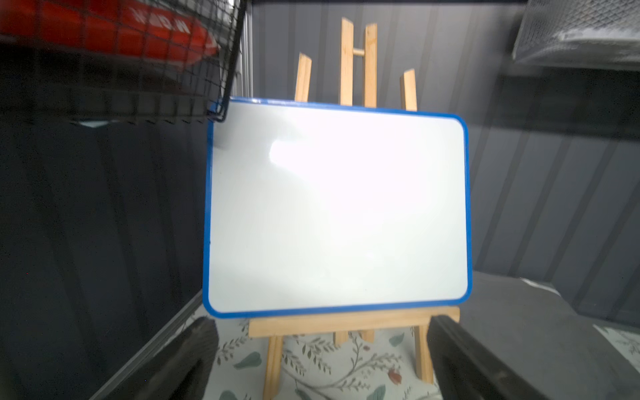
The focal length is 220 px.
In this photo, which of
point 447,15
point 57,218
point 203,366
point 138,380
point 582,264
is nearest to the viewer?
point 138,380

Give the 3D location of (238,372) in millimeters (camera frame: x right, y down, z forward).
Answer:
(-92, 183, 252)

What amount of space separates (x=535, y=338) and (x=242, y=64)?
60.2 centimetres

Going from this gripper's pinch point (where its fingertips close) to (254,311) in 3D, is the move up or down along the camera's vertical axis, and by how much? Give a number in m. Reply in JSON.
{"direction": "down", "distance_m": 0.052}

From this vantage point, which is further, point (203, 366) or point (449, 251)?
point (449, 251)

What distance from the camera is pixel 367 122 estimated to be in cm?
24.9

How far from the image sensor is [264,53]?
413 mm

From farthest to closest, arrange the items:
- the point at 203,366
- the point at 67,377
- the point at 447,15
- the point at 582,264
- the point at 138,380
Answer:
the point at 582,264
the point at 447,15
the point at 67,377
the point at 203,366
the point at 138,380

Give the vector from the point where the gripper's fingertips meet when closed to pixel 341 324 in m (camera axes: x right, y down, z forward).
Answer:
(0.021, 0.063, 0.120)

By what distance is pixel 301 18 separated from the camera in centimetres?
38.5

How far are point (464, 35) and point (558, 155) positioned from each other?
0.230m

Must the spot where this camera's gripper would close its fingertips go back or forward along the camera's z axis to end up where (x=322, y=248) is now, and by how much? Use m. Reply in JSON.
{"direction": "forward", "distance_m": 0.139}

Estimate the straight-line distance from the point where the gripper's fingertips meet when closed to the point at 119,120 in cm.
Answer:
13.2

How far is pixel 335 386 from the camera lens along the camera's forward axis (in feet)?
0.813

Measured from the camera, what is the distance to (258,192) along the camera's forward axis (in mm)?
227

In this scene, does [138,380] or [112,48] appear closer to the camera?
[138,380]

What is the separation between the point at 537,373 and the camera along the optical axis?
0.256 metres

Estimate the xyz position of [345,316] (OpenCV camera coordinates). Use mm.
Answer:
(25, 107, 218)

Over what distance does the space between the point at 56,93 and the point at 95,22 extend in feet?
0.101

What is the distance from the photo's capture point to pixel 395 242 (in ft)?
0.808

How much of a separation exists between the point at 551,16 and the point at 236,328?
512 mm

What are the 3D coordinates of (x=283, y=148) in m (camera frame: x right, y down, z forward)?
(-0.038, -0.050, 0.233)

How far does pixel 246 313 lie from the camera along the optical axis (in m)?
0.217

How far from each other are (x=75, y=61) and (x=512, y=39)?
18.81 inches

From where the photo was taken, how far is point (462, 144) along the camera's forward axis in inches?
10.45

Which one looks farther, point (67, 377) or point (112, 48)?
point (67, 377)

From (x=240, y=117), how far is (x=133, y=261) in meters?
0.230
